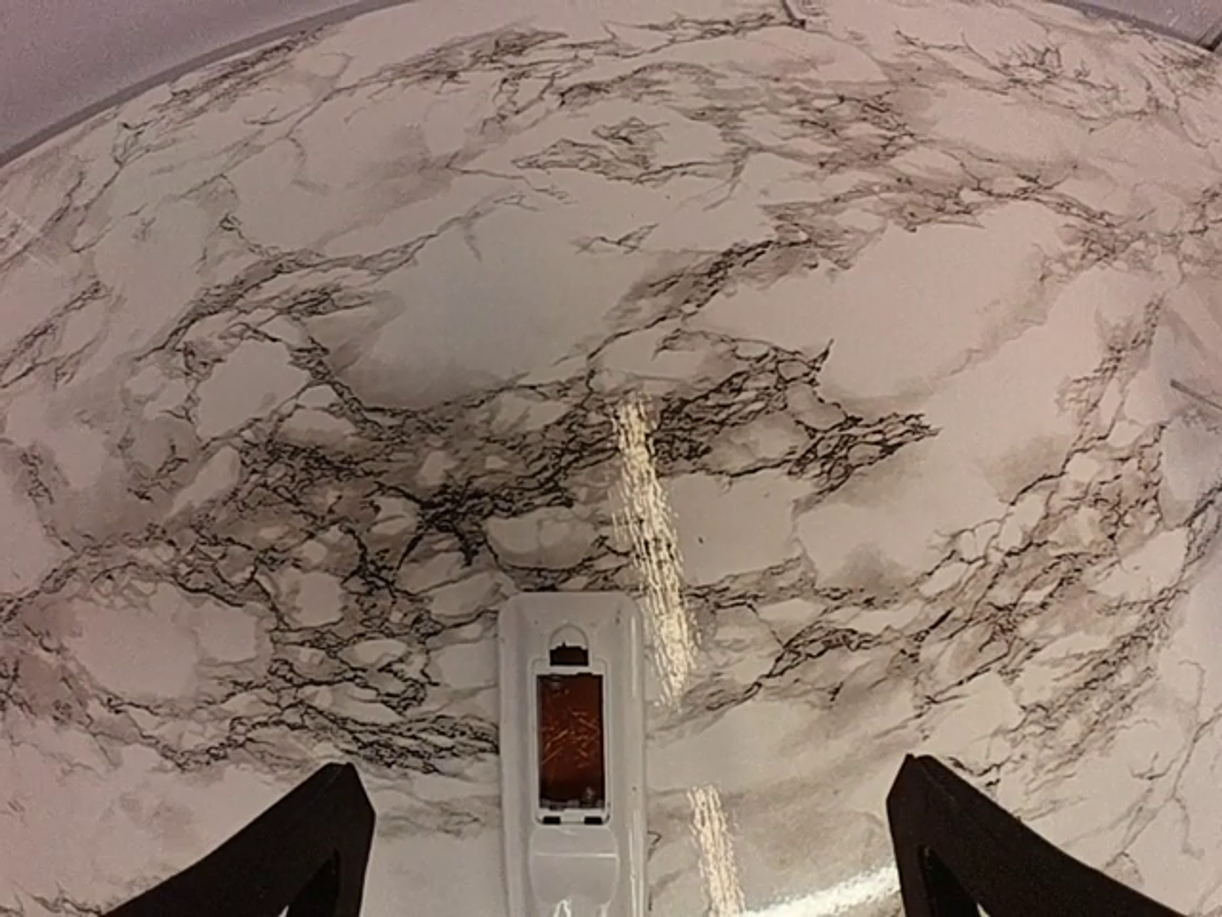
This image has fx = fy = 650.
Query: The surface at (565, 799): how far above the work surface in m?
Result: 0.021
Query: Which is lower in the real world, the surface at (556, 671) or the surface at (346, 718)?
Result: surface at (346, 718)
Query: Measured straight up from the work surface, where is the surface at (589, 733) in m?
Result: 0.021
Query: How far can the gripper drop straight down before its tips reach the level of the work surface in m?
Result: 0.129
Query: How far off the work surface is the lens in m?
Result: 0.232
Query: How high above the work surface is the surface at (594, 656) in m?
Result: 0.021
